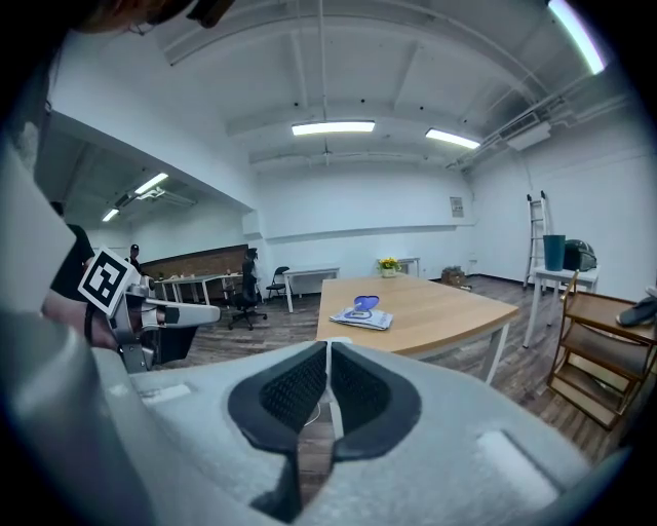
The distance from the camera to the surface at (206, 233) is 3.3 m.
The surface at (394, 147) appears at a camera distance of 2.8 m.
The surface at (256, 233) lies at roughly 3.2 m from the camera.
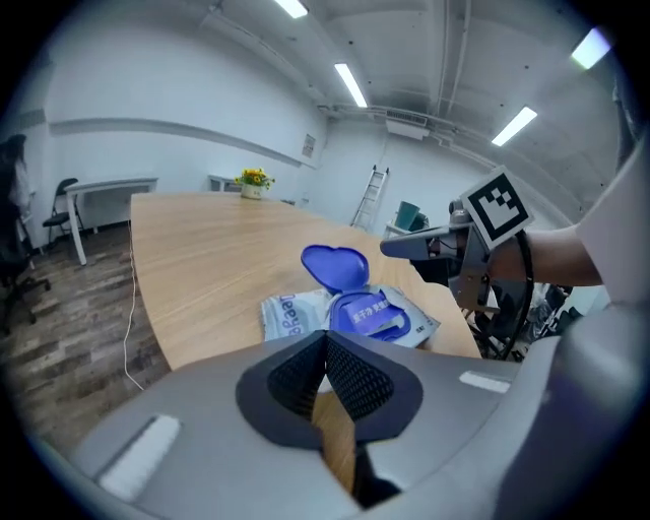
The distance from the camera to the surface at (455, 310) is 0.3 m.
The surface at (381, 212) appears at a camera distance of 3.7 m.
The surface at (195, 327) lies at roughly 0.1 m from the camera.
